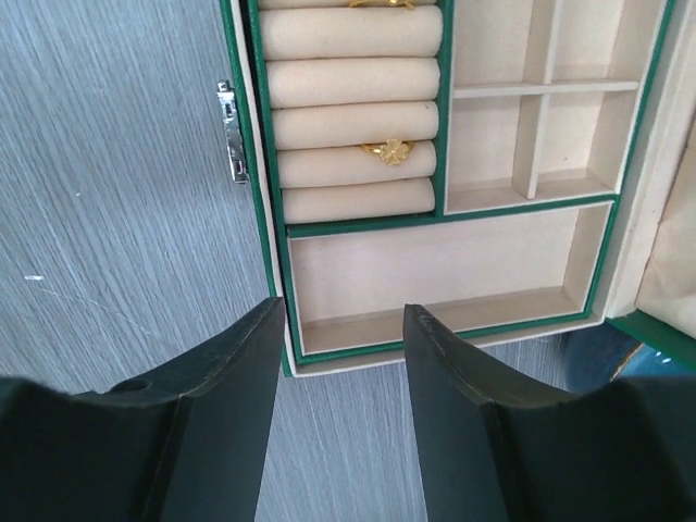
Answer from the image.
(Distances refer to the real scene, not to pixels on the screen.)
I'd like to know the distance between the point at (397, 247) and the point at (493, 491). Use a full sentence.
Answer:
The point at (493, 491) lies at a distance from the point at (397, 247) of about 0.144 m.
Is the point at (447, 482) more remote from the camera than the point at (397, 247)?
Answer:
No
From where this photo was taken, how far away is the point at (628, 320)? Use a full sentence.
Answer:
The distance from the camera to the point at (628, 320) is 0.222 m.
